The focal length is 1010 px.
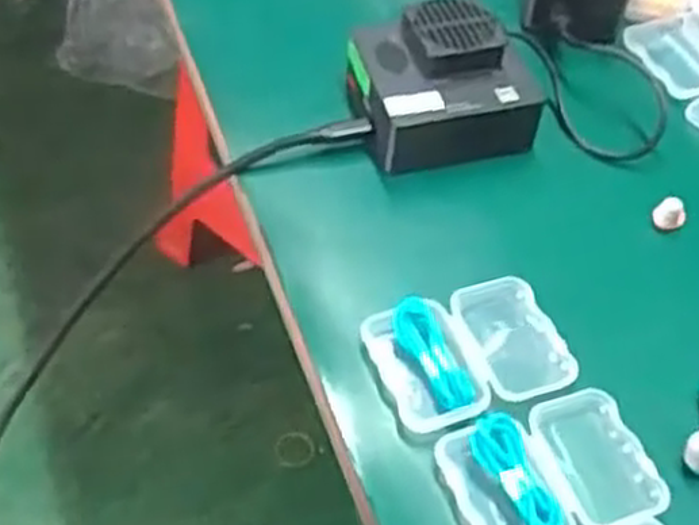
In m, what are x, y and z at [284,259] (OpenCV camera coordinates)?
(-0.029, -0.001, 0.446)

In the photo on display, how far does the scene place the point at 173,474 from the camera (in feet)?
3.86

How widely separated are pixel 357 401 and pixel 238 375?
861 mm

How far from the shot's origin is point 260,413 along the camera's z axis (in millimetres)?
1211

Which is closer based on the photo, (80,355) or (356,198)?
(356,198)

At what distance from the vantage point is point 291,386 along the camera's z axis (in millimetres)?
1224

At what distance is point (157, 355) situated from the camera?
49.32 inches

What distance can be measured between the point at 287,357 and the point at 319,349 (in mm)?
845

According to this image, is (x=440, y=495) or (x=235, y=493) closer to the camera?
(x=440, y=495)

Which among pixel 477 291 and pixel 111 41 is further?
pixel 111 41

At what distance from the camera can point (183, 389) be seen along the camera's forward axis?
4.040 feet

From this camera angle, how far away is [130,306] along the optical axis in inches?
49.88

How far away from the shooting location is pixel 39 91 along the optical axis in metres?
1.54

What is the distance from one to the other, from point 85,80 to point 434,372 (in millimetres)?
1262

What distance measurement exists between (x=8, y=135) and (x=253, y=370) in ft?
1.76

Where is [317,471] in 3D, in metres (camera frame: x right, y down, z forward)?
(-0.038, 0.243, 1.167)

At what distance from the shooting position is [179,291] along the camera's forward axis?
128.4 cm

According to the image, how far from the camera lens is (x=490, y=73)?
0.47 metres

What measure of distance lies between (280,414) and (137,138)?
0.47m

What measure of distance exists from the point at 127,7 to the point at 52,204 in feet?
1.23

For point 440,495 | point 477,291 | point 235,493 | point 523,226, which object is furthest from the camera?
point 235,493

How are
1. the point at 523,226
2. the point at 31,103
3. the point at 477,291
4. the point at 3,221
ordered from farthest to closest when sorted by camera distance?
the point at 31,103 → the point at 3,221 → the point at 523,226 → the point at 477,291

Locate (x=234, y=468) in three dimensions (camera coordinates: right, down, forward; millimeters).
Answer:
(-134, 241, 1177)
